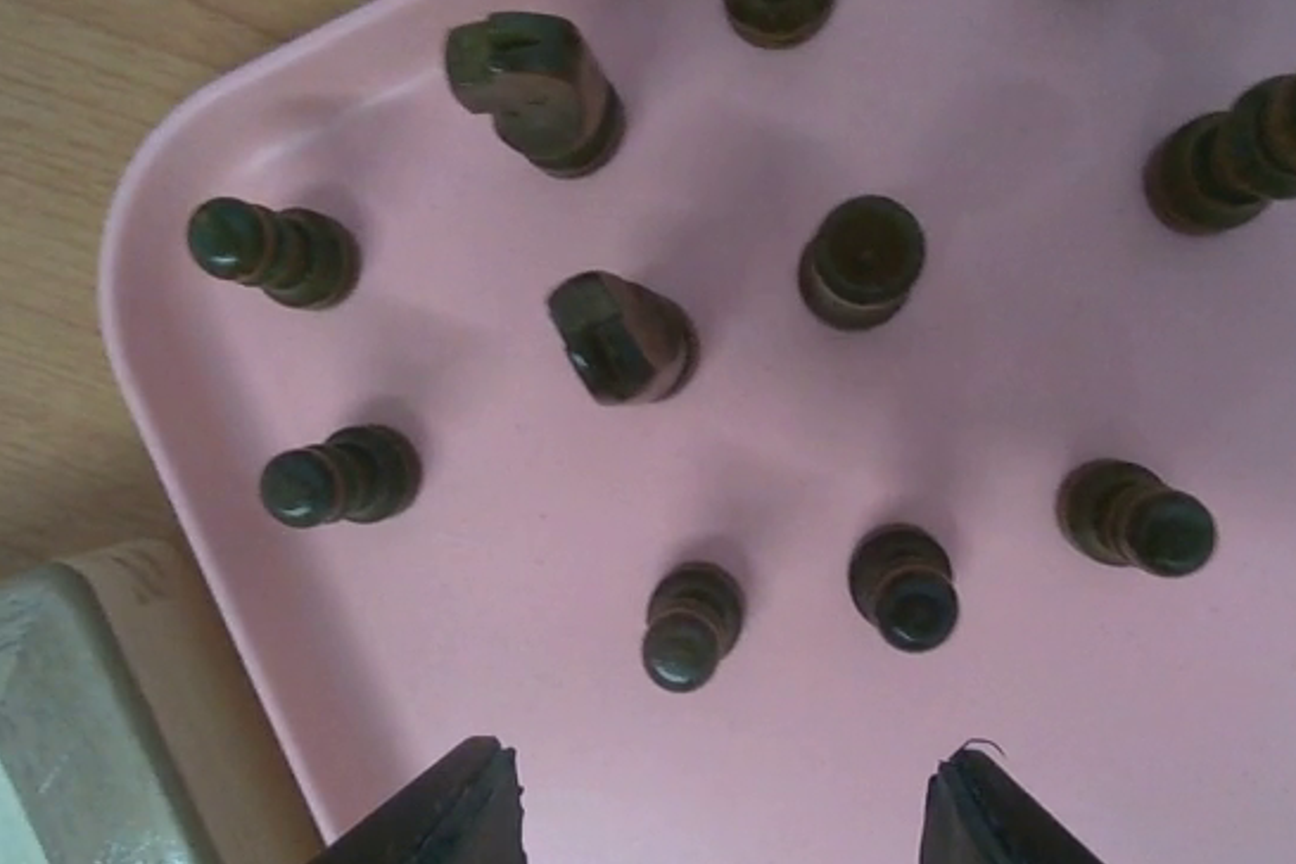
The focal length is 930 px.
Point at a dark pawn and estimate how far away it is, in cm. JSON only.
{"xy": [295, 255], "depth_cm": 13.2}
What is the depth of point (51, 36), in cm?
15.0
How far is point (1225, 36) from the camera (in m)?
0.13
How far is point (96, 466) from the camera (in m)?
0.16
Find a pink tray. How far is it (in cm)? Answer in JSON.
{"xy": [1249, 729], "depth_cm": 14.3}
